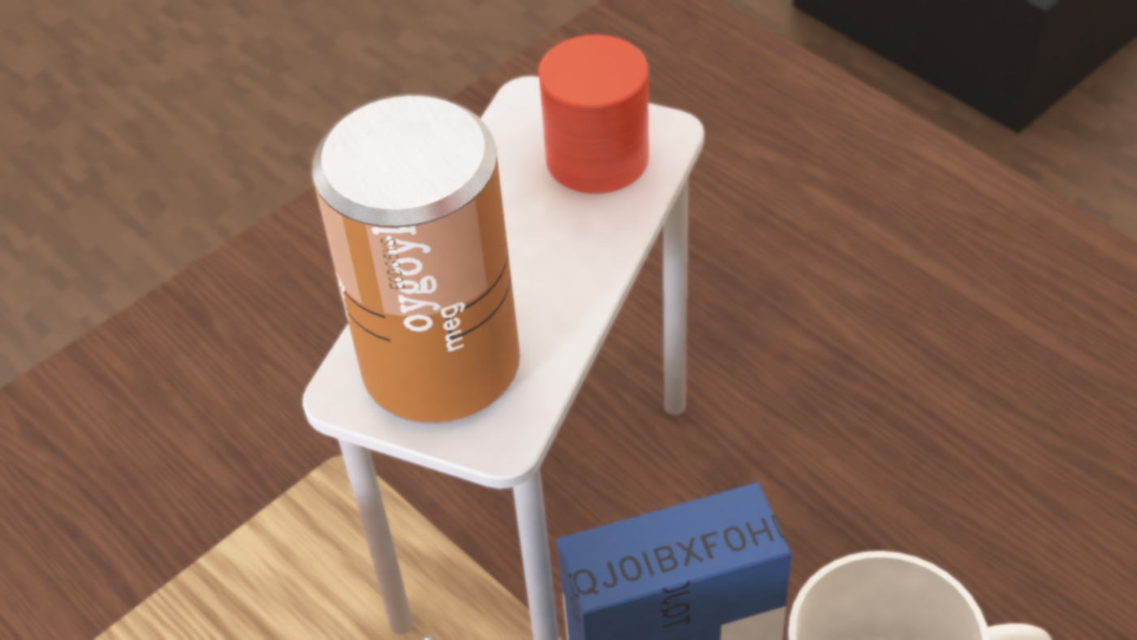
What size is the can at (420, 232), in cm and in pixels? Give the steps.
Physical size ~ 13.2 cm
Opposite edges: (389, 98), (464, 418)
Apparent size = sqrt((464 - 389)**2 + (418 - 98)**2) = 329 px
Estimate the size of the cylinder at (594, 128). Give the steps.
Physical size ~ 7.0 cm
Opposite edges: (592, 36), (596, 193)
Apparent size = sqrt((596 - 592)**2 + (193 - 36)**2) = 157 px
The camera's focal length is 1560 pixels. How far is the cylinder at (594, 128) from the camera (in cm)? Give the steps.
Depth = focal length * physical size / apparent size = 1560 * 7.0 / 157 = 69.6 cm
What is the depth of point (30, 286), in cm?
221.2
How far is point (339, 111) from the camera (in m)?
2.420
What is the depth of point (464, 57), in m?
2.489
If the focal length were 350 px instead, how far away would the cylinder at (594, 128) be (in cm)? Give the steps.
Depth = focal length * physical size / apparent size = 350 * 7.0 / 157 = 15.6 cm
